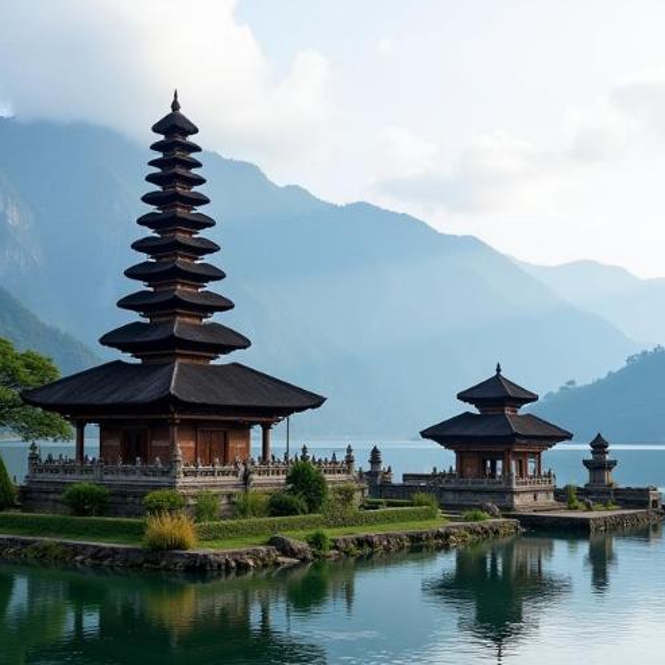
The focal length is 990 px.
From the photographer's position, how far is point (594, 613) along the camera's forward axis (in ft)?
120

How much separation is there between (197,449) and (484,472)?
95.0 ft

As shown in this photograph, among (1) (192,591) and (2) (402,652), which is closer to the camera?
(2) (402,652)

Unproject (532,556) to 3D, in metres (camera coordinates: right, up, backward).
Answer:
(11.04, -12.38, -53.89)

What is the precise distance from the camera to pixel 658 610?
3748 centimetres

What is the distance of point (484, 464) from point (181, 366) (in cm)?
2975

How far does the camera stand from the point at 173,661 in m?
27.1

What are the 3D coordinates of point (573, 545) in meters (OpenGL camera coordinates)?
(14.99, -13.24, -60.55)

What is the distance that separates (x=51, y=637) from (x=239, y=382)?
30.9 m

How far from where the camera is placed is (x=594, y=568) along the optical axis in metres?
49.9

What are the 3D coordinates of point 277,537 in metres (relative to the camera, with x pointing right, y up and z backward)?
(-2.72, -10.10, -48.15)

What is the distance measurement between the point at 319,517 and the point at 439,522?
1058 centimetres

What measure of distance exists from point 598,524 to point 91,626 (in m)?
46.5

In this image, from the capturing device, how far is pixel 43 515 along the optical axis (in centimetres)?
5061

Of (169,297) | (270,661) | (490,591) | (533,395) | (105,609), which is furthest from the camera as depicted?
(533,395)

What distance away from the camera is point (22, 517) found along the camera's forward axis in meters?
51.2

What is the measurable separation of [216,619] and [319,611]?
409cm

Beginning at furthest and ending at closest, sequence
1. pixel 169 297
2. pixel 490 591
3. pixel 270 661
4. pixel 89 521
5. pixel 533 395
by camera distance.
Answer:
1. pixel 533 395
2. pixel 169 297
3. pixel 89 521
4. pixel 490 591
5. pixel 270 661

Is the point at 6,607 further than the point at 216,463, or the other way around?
the point at 216,463

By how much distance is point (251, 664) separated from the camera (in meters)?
26.9

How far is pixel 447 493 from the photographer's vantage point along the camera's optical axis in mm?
76060

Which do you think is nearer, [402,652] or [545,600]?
[402,652]

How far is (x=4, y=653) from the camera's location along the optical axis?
92.6 ft
